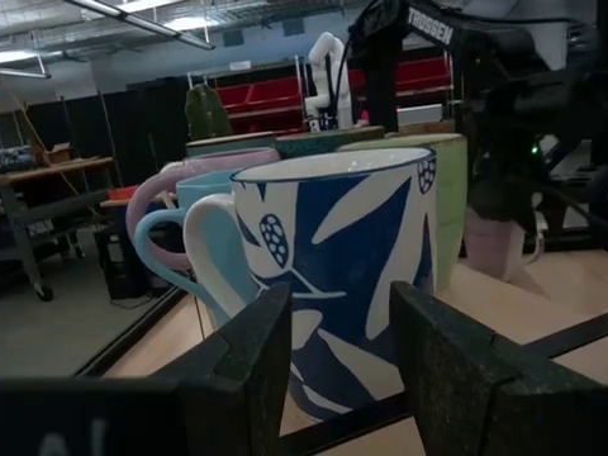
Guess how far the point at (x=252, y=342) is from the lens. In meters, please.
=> 0.070 meters
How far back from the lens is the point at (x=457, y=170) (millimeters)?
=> 249 millimeters
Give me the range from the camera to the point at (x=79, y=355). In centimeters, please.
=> 229.5 centimeters
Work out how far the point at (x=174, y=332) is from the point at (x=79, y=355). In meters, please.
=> 2.090 meters
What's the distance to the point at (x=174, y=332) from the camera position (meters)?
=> 0.592 meters
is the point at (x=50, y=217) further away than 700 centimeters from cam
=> nope
